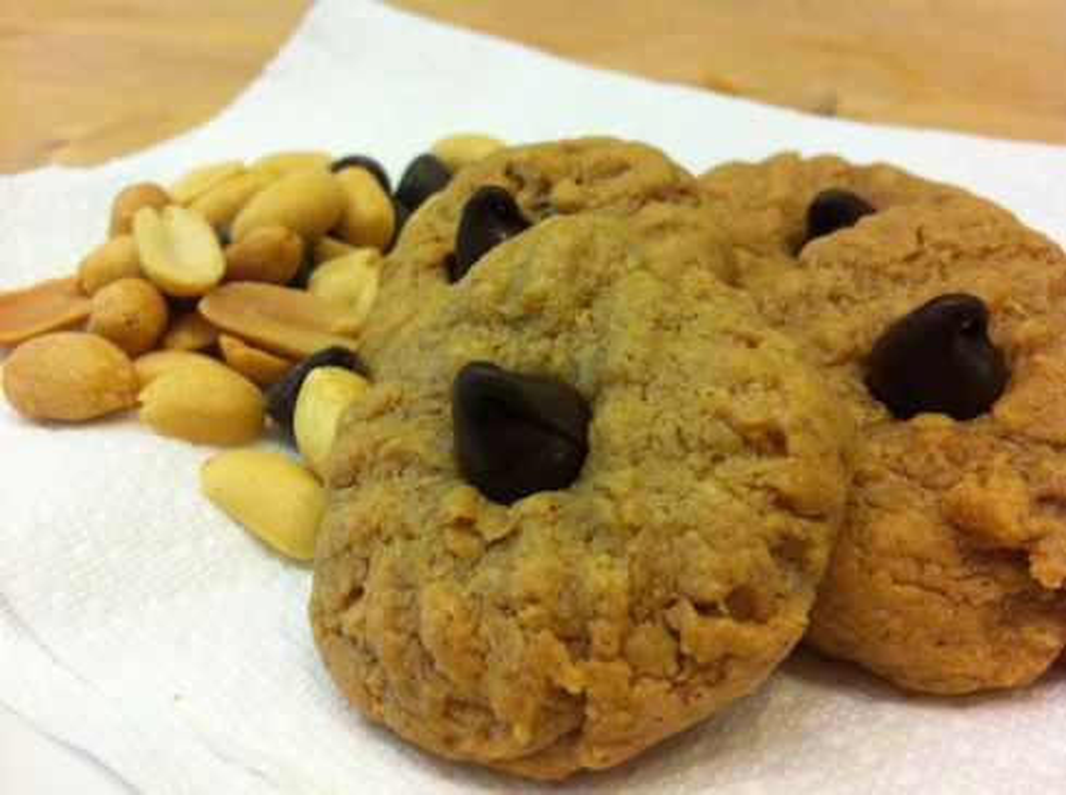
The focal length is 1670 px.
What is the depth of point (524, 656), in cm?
12.1
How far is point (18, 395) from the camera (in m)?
0.163
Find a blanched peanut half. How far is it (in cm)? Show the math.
Location: (280, 319)
Edge pixels: (199, 303), (356, 334)
Span in the image = sqrt((356 - 199)**2 + (334 - 303)**2) = 160 px
True span ~ 1.6 cm
Depth = focal length * true span / span in the image = 1670 * 1.6 / 160 = 16.7 cm
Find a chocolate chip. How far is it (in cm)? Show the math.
Location: (938, 360)
Edge pixels: (866, 382), (990, 345)
Span in the image = sqrt((990 - 866)**2 + (382 - 345)**2) = 129 px
True span ~ 1.0 cm
Depth = focal length * true span / span in the image = 1670 * 1.0 / 129 = 12.9 cm
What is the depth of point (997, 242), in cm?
14.4
